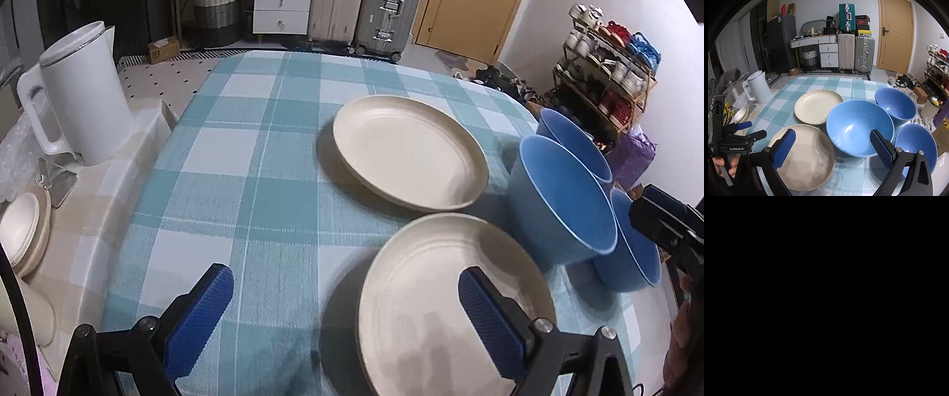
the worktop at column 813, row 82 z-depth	61 centimetres
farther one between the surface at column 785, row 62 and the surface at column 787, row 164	the surface at column 785, row 62
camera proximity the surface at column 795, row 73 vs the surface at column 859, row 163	the surface at column 859, row 163
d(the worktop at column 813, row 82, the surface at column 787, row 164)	51 centimetres
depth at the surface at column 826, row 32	153 centimetres
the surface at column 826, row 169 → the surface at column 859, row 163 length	10 centimetres
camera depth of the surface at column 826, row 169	19 centimetres
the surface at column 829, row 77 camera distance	64 centimetres
